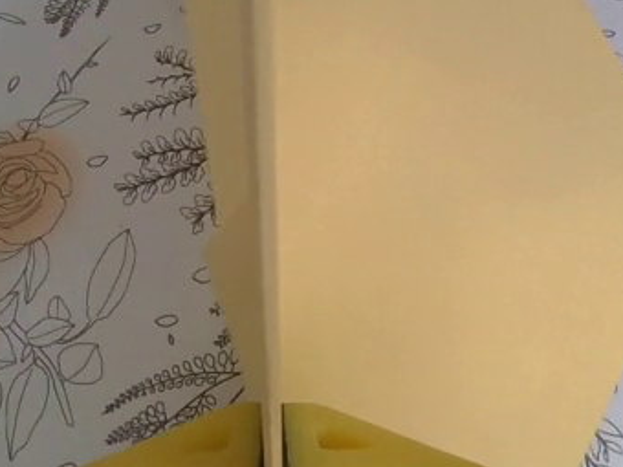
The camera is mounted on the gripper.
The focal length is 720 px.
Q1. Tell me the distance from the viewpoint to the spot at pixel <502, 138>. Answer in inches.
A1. about 6.2in

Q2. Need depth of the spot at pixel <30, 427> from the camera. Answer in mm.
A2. about 140mm

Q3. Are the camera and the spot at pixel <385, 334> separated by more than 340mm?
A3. no

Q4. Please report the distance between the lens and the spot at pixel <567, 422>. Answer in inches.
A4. about 5.7in

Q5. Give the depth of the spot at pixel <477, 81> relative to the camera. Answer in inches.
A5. about 6.3in

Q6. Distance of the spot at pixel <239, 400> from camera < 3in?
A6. no

